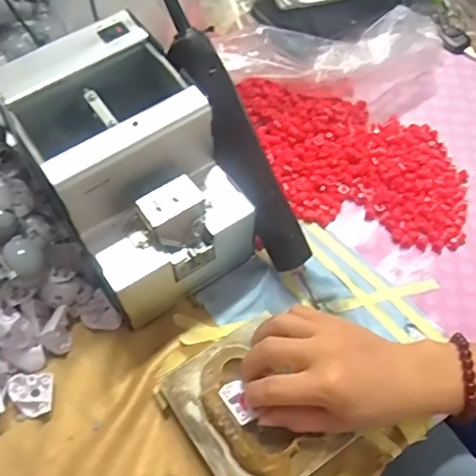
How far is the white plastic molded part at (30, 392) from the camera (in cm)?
42.4
